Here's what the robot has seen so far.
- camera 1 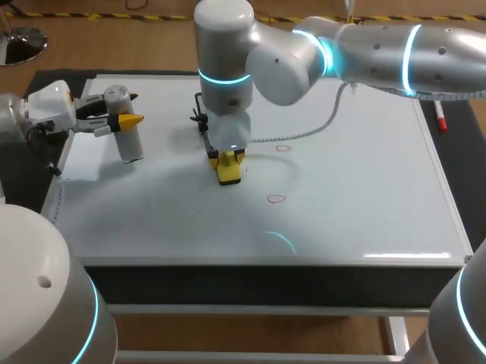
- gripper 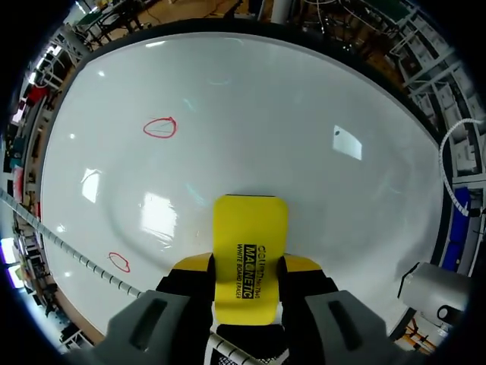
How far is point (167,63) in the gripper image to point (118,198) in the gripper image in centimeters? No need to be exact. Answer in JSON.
{"answer_cm": 17}
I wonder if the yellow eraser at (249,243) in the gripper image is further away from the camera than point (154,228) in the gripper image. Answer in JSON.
{"answer": false}
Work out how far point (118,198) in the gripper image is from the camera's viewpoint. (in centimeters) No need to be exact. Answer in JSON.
{"answer_cm": 13}
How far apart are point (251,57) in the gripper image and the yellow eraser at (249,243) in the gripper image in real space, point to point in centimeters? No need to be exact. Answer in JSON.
{"answer_cm": 18}
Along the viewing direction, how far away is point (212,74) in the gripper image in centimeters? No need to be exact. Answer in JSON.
{"answer_cm": 13}
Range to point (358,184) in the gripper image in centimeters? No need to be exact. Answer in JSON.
{"answer_cm": 13}
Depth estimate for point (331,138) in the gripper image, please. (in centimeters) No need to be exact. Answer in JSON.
{"answer_cm": 13}
